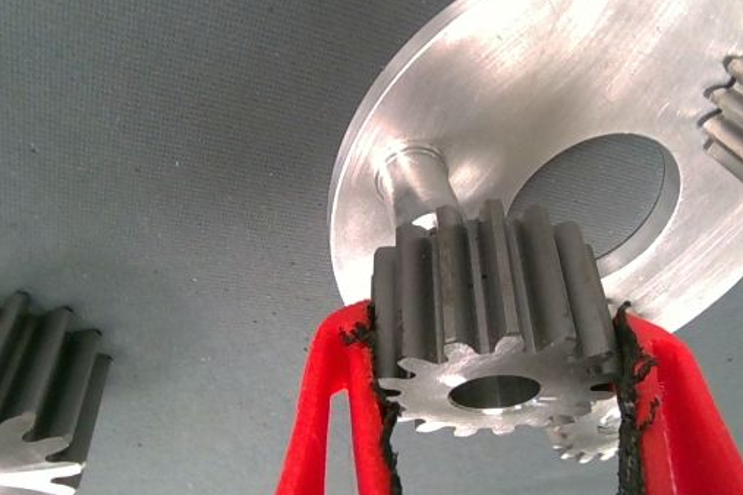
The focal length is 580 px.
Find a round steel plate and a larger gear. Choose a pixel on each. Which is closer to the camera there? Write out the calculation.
Round steel plate: at (594, 40), depth ≈ 12.1 cm
Larger gear: at (497, 340), depth ≈ 8.0 cm
Compare the depths: 8.0 < 12.1
Closer: larger gear
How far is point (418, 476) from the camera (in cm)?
22.3
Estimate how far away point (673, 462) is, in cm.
7.3
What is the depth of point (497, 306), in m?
0.082
